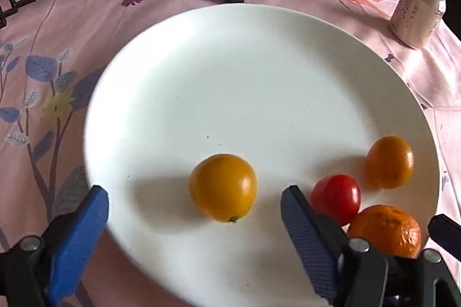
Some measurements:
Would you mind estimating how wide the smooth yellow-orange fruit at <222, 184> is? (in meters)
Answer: 0.035
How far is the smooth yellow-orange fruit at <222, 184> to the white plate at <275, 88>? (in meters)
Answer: 0.115
